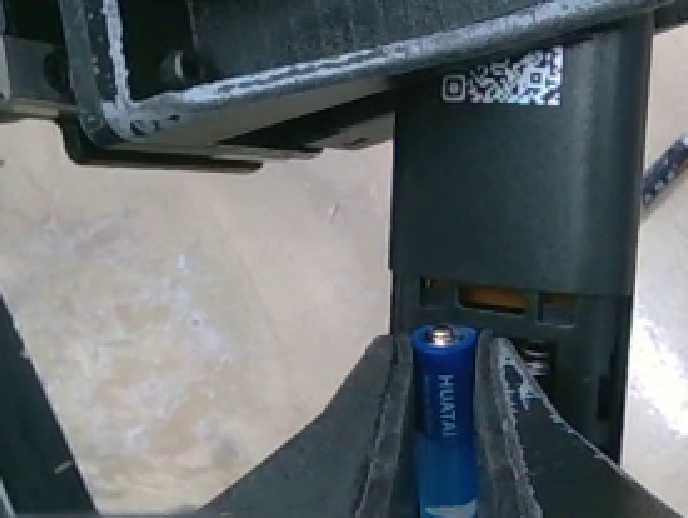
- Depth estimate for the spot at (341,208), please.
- 415mm
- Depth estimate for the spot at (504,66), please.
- 138mm
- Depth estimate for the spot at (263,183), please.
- 435mm
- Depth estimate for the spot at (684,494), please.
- 322mm
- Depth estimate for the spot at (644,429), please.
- 335mm
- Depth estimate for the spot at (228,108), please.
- 140mm
